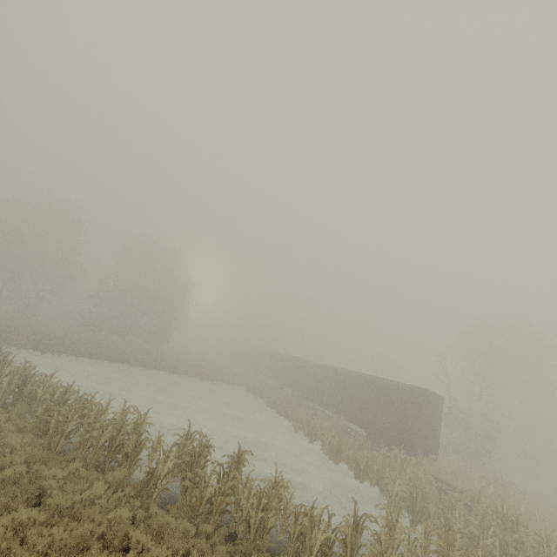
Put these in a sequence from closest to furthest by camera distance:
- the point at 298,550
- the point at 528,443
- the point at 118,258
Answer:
the point at 298,550 < the point at 528,443 < the point at 118,258

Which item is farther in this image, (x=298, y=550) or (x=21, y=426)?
(x=21, y=426)

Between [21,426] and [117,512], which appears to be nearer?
[117,512]

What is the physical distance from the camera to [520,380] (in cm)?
3356

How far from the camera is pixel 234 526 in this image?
27.7 ft

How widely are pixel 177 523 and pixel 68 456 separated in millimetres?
4864

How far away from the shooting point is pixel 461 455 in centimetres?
2175

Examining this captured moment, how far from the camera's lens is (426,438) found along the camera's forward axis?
59.3 ft

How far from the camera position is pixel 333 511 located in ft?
37.9

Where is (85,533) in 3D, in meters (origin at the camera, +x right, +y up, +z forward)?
(-4.16, -5.50, 6.02)

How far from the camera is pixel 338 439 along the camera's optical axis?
1758 cm

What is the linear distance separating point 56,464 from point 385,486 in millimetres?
14474

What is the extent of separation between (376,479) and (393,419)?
14.0 ft

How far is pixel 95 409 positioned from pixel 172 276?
34494mm

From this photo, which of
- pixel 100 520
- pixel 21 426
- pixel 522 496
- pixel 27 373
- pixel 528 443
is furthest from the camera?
pixel 528 443

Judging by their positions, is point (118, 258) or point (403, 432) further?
point (118, 258)

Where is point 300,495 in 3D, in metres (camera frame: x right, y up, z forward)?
(0.97, -9.48, 12.16)
